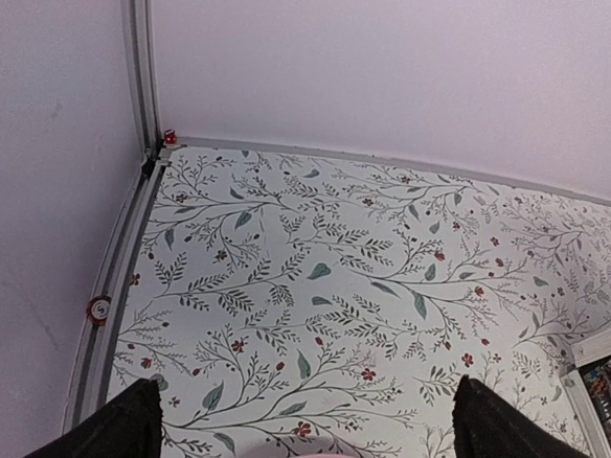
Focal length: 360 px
### Tell me the distance from the camera to the point at <206, 394>. Reply in plain English.
0.312 meters or so.

### Could you estimate how far the point at <415, 441> is from the camera? Reply in plain English.
The point at <415, 441> sits about 0.309 meters away.

### Estimate the distance from the camera to the point at <174, 440>. Reply in plain English.
I'd say 0.277 meters.

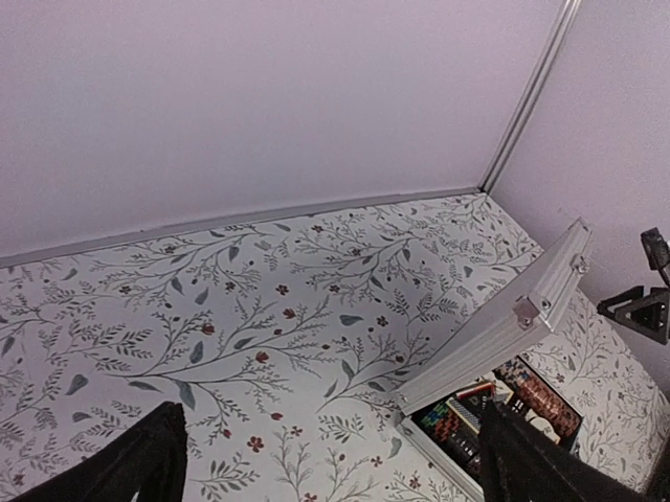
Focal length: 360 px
### Tell me the distance from the camera to the point at <332, 395>. Reply in plain English.
0.382 meters or so.

### Could you estimate how far the point at <312, 60> is from the camera? Reply in plain English.
The point at <312, 60> sits about 0.450 meters away.

### Estimate the distance from the camera to the point at <594, 60>. Reply in plain English.
I'd say 0.557 meters.

